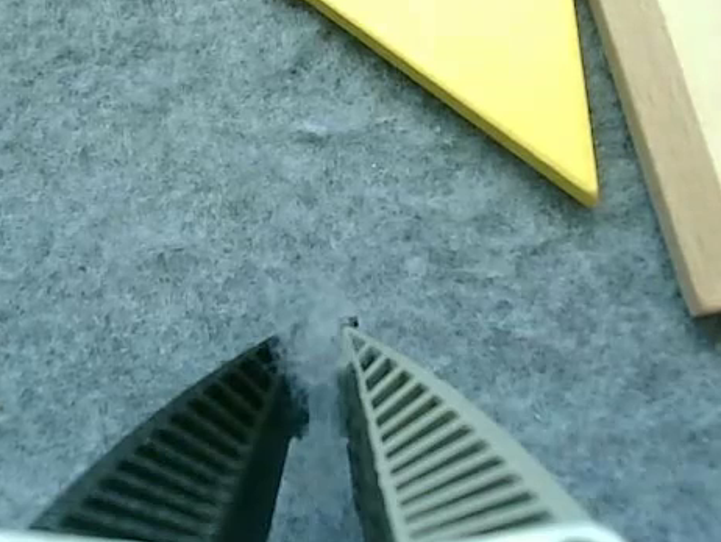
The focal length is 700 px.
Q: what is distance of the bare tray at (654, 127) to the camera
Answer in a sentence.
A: It's 13.6 cm away.
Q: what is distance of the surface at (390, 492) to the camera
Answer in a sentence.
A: It's 9.1 cm away.
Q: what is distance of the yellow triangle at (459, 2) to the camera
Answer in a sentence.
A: It's 14.5 cm away.
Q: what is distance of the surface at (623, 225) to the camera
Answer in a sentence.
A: It's 14.2 cm away.
